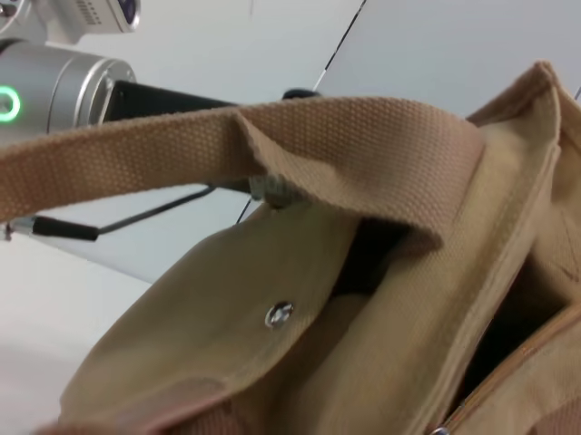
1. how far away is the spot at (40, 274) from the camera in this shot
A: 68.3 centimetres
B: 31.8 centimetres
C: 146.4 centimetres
A
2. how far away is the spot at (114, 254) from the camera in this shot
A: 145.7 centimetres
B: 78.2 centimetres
B
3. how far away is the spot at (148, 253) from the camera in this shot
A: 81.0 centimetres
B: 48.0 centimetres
A
